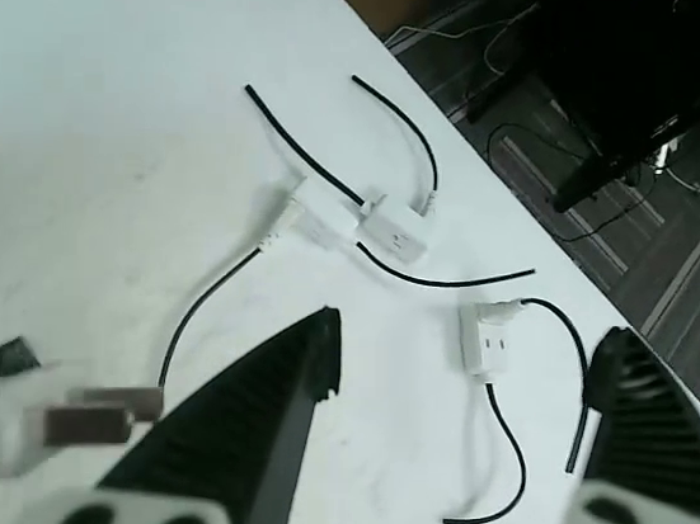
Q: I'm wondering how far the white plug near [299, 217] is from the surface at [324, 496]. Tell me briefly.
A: Straight line: 0.179 meters.
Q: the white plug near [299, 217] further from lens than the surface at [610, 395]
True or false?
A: true
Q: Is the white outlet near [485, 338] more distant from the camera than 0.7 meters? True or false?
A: false
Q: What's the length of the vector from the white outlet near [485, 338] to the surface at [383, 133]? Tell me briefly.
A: Straight line: 0.183 meters.
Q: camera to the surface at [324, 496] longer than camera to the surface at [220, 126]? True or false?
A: false
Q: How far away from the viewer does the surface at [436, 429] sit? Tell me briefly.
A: The depth is 0.382 meters.
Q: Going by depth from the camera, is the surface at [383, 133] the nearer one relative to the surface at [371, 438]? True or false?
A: false
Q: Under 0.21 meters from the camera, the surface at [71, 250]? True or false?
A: false
